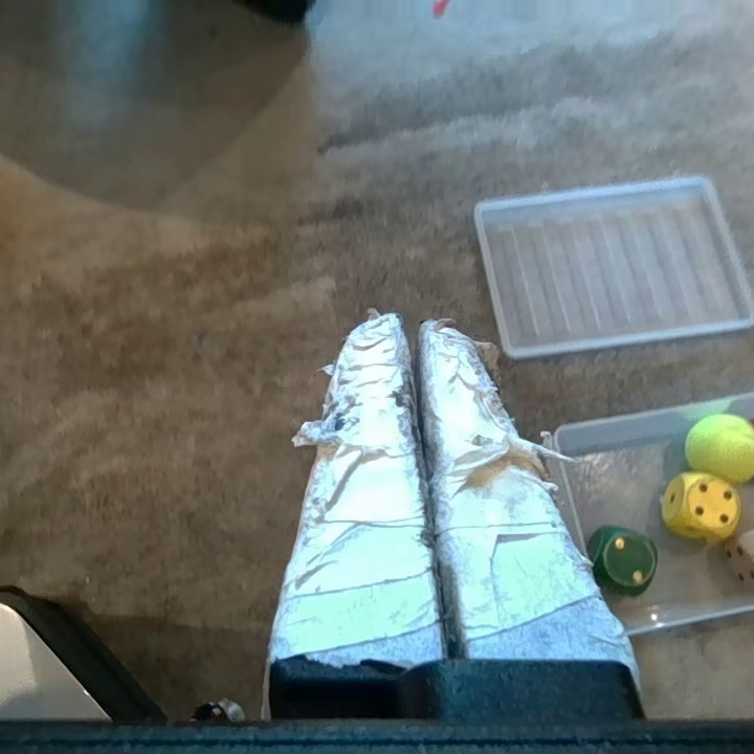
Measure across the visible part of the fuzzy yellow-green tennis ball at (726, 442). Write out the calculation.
True size ≈ 5.8 cm
Edges: (715, 475), (736, 416)
Apparent size = √((736 - 715)² + (475 - 416)²) = 63 px
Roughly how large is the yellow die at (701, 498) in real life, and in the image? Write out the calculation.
True size ≈ 5.7 cm
Edges: (697, 537), (704, 474)
Apparent size = √((704 - 697)² + (537 - 474)²) = 63 px
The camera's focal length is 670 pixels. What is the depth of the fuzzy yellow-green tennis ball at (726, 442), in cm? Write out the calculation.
Depth = focal length · true size / apparent size = 670 · 5.8 / 63 = 61.7 cm
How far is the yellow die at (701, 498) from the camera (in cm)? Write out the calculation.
Depth = focal length · true size / apparent size = 670 · 5.7 / 63 = 60.6 cm
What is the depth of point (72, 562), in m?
0.650
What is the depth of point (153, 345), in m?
0.718
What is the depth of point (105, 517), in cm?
66.3
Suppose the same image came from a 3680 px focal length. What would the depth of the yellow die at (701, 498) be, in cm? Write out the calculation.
Depth = focal length · true size / apparent size = 3680 · 5.7 / 63 = 333.0 cm
